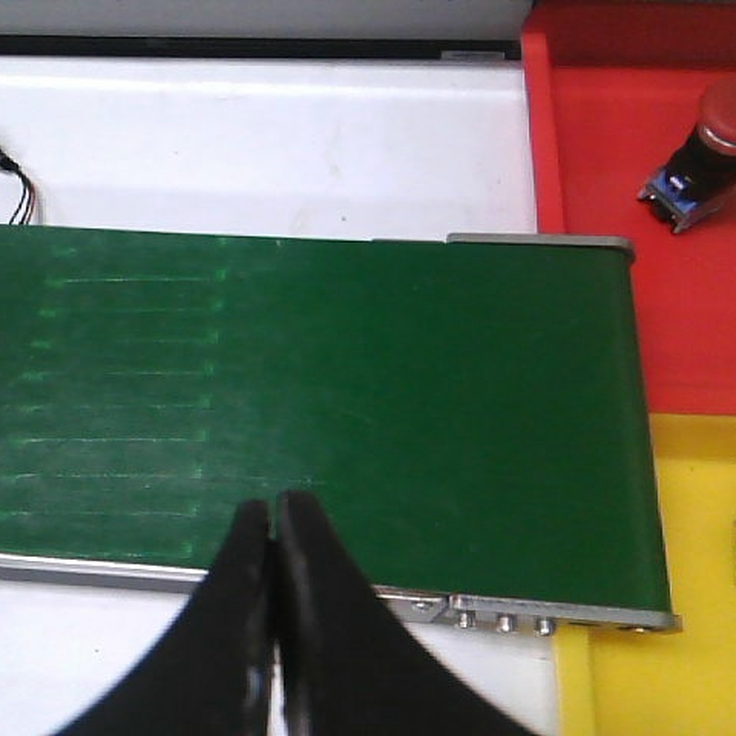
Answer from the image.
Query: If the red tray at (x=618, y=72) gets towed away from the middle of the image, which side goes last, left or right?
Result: Left
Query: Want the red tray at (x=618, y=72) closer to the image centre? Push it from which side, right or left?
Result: Right
